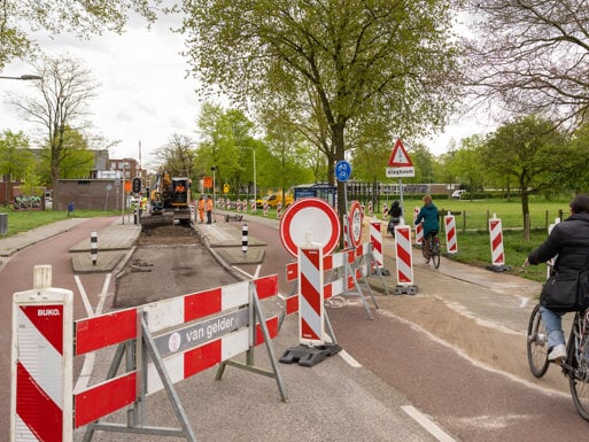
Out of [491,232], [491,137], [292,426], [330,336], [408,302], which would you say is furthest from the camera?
[491,137]

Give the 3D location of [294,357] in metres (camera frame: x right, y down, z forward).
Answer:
(0.00, 1.51, 6.12)

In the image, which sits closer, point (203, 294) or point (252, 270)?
point (203, 294)

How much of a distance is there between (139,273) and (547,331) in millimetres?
10928

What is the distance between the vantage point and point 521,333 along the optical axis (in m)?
7.36

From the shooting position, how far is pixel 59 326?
2.96 m

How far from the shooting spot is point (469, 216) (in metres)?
38.5

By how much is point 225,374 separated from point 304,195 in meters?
29.3

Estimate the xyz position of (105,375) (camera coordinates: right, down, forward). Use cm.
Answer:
(-192, 158, 576)

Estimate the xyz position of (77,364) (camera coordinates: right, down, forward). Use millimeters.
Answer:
(-2349, 1561, 6188)

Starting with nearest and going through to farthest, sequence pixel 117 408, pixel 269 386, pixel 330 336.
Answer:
pixel 117 408 → pixel 269 386 → pixel 330 336

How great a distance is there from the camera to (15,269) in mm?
15535

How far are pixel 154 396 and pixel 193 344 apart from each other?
115 cm

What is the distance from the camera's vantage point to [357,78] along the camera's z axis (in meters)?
16.4

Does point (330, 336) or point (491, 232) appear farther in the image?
point (491, 232)

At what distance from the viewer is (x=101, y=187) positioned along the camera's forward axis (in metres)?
59.9

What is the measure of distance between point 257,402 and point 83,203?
193ft

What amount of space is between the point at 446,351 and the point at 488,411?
6.42 feet

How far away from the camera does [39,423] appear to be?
2979 millimetres

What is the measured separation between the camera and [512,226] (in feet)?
94.6

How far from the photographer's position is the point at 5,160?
2433 inches

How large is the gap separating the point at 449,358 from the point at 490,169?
1723cm
